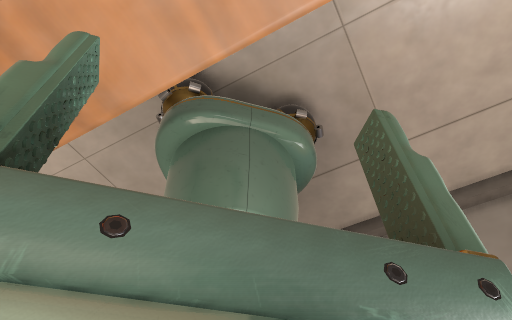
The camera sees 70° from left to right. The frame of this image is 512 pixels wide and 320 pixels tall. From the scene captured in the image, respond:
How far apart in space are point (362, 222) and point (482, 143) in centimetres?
55.1

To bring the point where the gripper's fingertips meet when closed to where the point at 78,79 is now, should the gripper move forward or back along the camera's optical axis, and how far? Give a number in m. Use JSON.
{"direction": "back", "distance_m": 0.032}

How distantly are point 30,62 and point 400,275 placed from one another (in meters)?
0.11

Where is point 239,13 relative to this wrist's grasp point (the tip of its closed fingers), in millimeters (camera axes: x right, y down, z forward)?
(-6, -79, 113)

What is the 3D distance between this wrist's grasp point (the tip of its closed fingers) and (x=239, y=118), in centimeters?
80.2

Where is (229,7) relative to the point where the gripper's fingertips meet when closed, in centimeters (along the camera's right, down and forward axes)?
(-1.3, -8.2, 11.0)

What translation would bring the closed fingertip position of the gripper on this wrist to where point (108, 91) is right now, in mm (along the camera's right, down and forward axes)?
(-115, -30, 150)

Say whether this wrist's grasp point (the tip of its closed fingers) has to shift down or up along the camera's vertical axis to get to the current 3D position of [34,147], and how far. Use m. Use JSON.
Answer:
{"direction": "down", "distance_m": 0.023}

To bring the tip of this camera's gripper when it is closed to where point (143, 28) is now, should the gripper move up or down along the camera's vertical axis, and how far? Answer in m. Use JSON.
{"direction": "up", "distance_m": 0.070}

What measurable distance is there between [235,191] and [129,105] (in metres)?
0.49

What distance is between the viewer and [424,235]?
0.11m

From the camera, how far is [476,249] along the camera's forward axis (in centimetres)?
10.0

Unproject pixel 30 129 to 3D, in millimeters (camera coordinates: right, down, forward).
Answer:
(-57, -8, 92)

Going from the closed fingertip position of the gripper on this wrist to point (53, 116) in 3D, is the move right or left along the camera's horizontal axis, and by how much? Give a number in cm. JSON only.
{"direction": "left", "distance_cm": 5.2}

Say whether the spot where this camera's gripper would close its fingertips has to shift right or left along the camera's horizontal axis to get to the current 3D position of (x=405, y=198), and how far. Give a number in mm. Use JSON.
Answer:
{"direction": "right", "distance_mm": 56}

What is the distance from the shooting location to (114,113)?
0.32m

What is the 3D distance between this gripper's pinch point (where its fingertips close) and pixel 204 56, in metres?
0.15

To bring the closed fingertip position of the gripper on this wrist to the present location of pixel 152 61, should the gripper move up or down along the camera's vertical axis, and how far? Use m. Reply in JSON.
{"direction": "up", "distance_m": 0.050}

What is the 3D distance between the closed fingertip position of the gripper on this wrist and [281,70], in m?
1.02

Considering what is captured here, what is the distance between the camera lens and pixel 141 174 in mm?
1389
